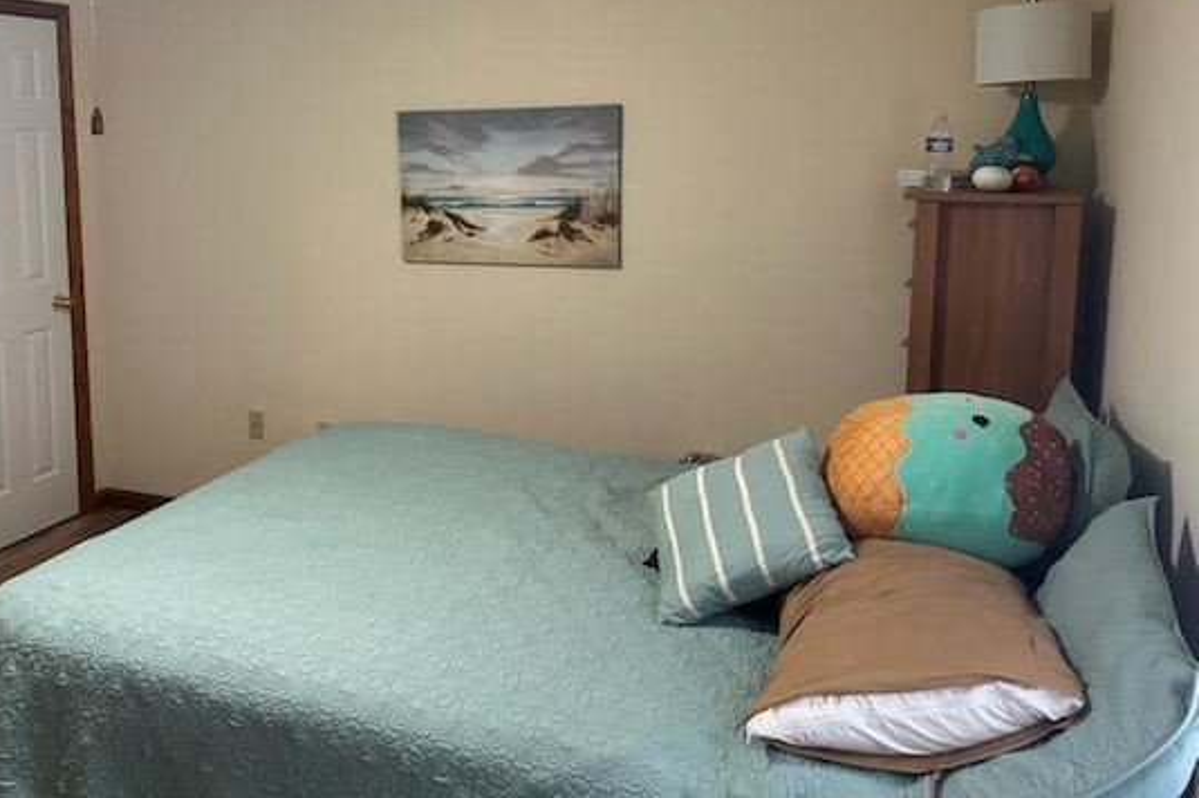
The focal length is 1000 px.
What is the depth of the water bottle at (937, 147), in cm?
314.5
